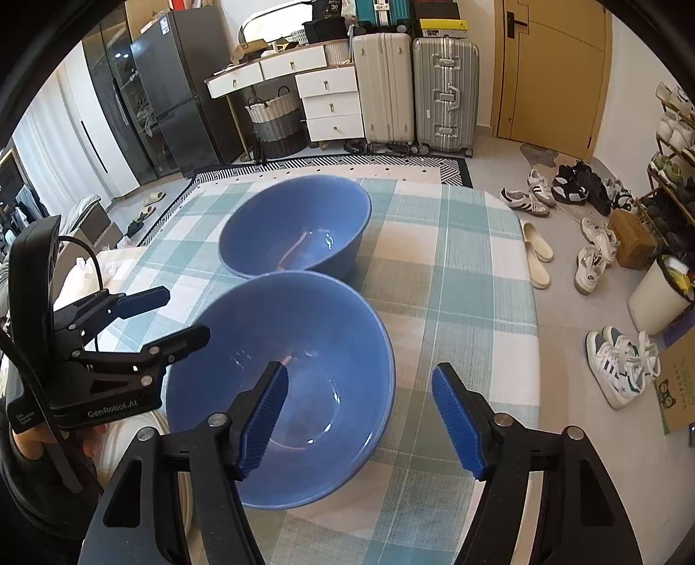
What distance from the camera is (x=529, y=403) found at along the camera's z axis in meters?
0.213

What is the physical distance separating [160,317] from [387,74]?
63.64 inches

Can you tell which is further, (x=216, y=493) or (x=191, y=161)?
(x=191, y=161)

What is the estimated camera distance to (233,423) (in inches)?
2.92

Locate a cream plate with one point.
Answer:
(126, 435)

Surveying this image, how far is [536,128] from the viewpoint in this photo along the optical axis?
147.5 cm

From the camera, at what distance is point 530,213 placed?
1049 mm

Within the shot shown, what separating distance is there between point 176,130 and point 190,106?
0.317 meters

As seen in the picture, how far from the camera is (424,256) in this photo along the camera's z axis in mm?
340

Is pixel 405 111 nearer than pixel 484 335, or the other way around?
pixel 484 335

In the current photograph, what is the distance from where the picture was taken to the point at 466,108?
3.864 ft

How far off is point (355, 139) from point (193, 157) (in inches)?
55.47

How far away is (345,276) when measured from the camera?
1.097ft

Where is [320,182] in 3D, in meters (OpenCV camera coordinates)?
(-0.052, -0.158, 0.329)

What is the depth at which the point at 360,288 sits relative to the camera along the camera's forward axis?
1.056 feet

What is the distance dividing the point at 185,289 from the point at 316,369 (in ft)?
0.949

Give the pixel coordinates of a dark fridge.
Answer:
[174,91]

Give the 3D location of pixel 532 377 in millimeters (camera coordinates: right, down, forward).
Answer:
(181, 79, 229)

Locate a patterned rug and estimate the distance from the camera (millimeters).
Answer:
(330,163), 1521 millimeters
